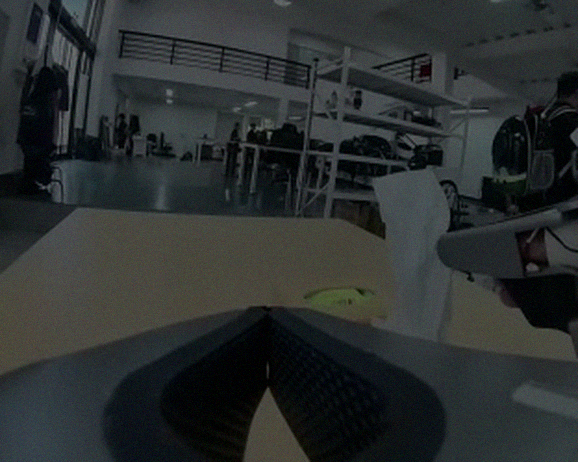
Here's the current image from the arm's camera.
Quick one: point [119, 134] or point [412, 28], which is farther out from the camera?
Point [119, 134]
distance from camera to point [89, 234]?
1.8 ft
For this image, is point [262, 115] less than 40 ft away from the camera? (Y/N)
Y
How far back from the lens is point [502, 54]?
9.2 ft
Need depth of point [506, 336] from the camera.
1.4 ft
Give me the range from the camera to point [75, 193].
7.8 ft
